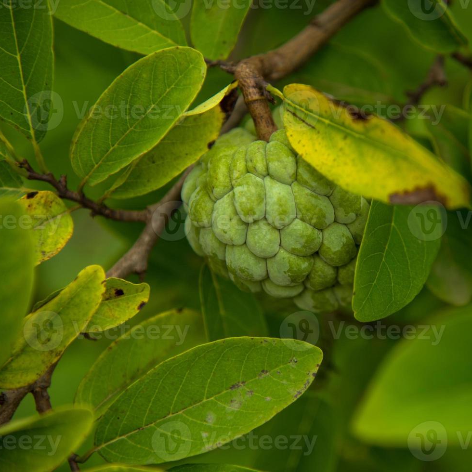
The span of the brown tree branch at 81,197 from edge to edge is 0.2 inches.
A grasp on the glossy green leaf surface at 204,399 requires a jaw opening of about 1.4 inches.
The span of the sugar apple fruit along its longest direction is 3.2 inches.
In the real world, the longest dimension of the glossy green leaf surface at 204,399 is about 3.6 inches.
The longest visible dimension of the leaf with brown spot at 367,151 is 3.2 inches.
Between the brown tree branch at 81,197 and the glossy green leaf surface at 204,399, the object deeper in the scene is the brown tree branch.
